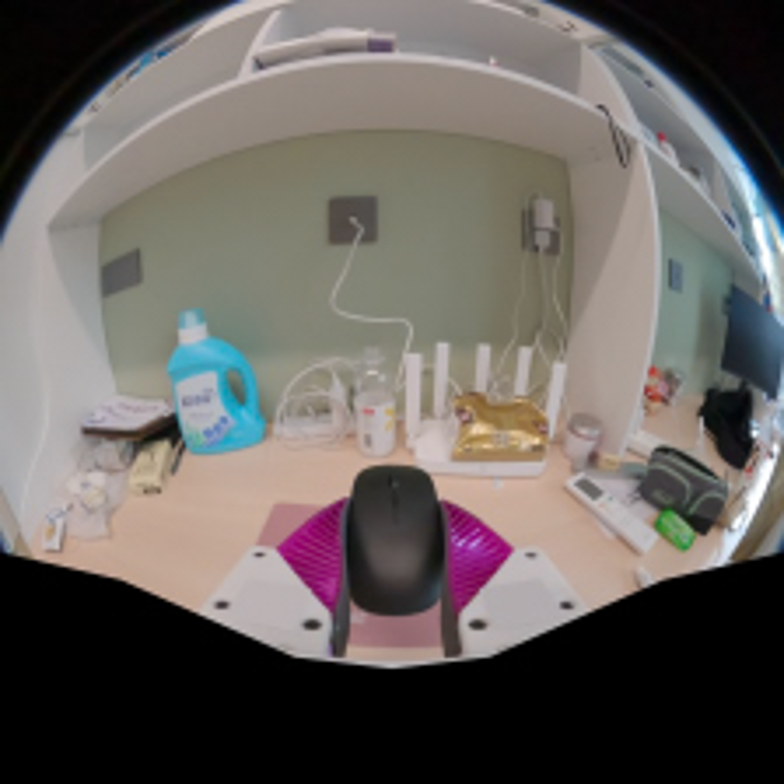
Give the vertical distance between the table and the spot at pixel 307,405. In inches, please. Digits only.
1.7
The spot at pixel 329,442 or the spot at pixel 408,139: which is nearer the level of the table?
spot at pixel 329,442
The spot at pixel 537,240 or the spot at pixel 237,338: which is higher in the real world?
spot at pixel 537,240
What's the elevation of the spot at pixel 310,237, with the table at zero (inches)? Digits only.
15.0
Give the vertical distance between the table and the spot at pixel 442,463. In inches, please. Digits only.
1.0
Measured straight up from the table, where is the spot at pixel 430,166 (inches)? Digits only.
20.4
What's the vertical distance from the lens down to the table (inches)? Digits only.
12.7
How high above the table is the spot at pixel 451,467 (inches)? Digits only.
0.9
